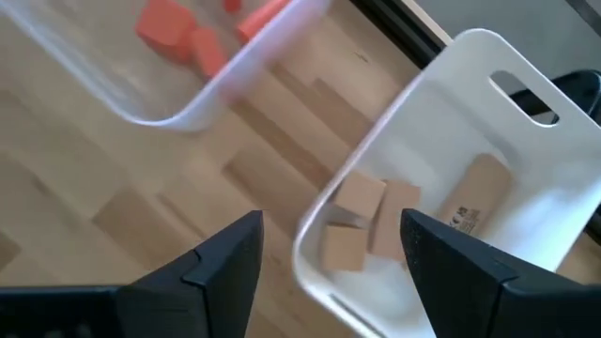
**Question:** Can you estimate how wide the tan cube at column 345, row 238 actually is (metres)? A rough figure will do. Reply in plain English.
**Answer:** My estimate is 0.03 meters.

